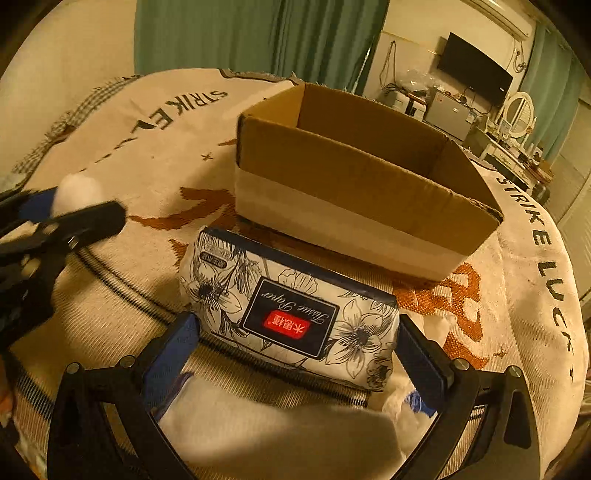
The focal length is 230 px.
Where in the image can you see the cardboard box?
[354,185]

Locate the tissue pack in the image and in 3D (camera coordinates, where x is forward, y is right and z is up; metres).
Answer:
(291, 314), at (0.095, -0.001, -0.029)

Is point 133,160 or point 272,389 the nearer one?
point 272,389

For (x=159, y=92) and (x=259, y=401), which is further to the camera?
(x=159, y=92)

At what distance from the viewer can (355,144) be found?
11.16 inches

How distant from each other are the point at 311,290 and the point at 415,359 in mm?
56

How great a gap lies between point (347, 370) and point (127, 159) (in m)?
0.316

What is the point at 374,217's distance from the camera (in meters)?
0.150

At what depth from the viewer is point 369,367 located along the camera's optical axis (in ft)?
0.295

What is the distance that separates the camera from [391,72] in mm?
1415

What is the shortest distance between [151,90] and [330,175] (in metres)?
0.427

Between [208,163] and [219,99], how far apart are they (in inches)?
9.84

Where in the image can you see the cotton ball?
(75, 196)

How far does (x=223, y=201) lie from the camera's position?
0.237m

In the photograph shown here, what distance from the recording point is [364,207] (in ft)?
0.480

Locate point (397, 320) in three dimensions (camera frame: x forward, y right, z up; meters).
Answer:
(0.094, 0.048, -0.034)

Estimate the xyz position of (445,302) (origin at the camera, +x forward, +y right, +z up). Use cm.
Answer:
(19.2, 15.6, -5.6)

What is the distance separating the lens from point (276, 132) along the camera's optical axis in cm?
12.6

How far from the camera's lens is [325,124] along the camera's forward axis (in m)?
0.275

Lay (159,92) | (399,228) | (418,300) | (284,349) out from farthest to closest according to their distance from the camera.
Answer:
(159,92), (418,300), (399,228), (284,349)
